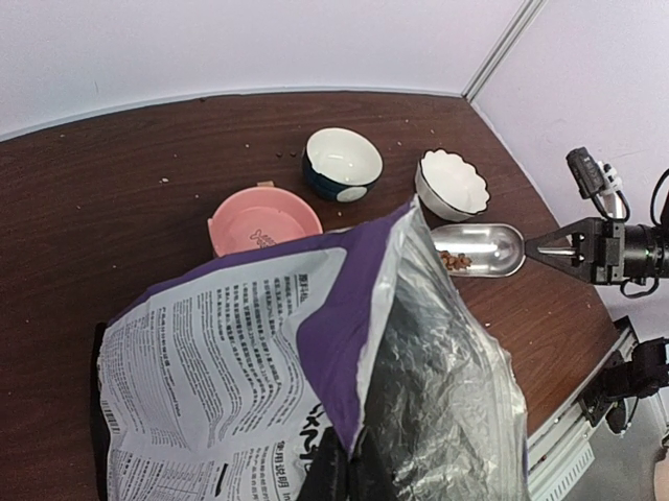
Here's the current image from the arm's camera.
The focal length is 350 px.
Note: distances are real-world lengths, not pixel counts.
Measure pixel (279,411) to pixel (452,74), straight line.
About 88.3 cm apart.
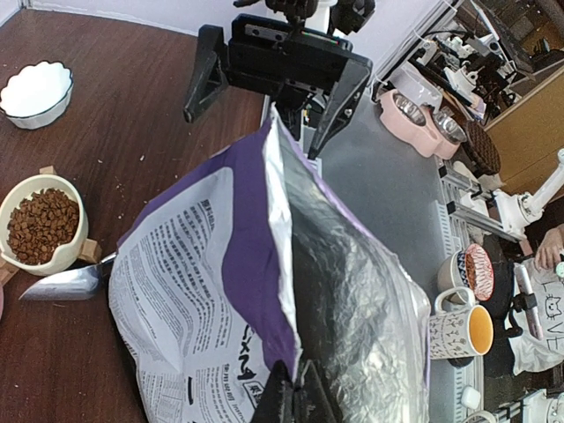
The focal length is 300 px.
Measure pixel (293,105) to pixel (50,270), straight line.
About 49.6 cm apart.
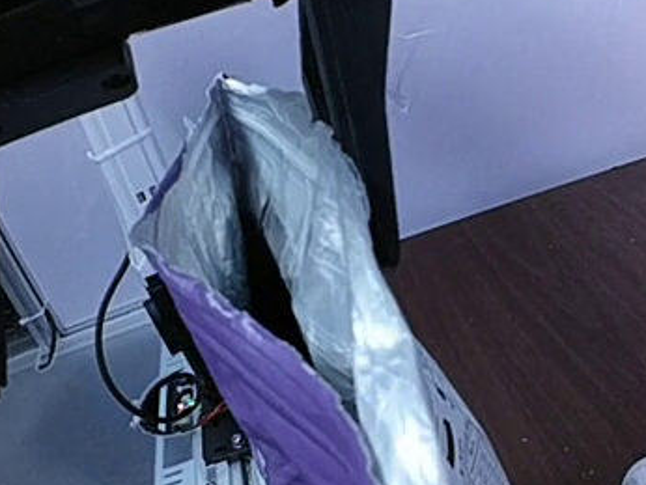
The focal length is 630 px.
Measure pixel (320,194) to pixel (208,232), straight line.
About 2.9 cm apart.
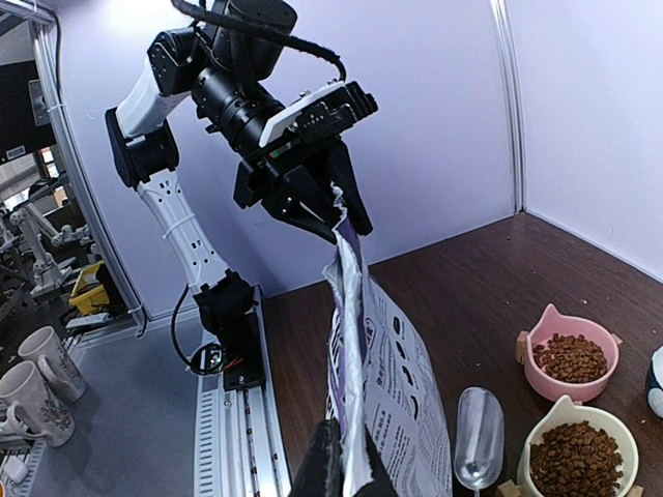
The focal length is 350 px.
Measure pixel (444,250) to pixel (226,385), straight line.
About 52.9 cm apart.
